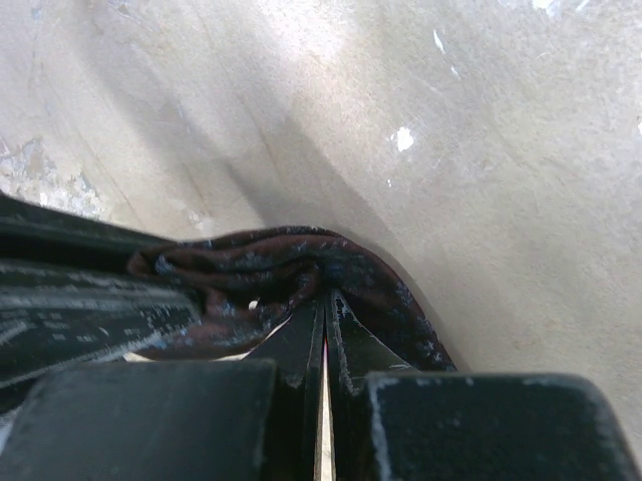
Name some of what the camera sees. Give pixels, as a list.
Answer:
- tie (251, 276)

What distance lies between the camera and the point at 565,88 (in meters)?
0.099

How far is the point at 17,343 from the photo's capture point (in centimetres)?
8.1

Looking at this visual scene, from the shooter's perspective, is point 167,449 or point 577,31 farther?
point 577,31

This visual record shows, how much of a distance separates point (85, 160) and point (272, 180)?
0.390ft

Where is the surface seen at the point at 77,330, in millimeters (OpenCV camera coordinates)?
(-55, 18, 85)

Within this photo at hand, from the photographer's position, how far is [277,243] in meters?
0.121

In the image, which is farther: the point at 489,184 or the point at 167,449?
the point at 489,184

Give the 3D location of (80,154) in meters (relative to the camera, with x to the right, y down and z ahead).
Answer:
(-0.130, -0.048, 0.204)

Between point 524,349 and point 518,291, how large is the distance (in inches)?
0.79

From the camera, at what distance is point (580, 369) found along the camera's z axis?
0.119 meters

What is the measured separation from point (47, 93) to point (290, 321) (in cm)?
19.2

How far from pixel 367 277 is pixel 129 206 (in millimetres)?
133

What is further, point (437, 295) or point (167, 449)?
point (437, 295)

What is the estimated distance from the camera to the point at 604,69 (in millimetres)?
94

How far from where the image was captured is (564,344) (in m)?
0.119

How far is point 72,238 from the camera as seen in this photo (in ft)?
0.292

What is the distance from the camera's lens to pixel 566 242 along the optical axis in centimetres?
11.0
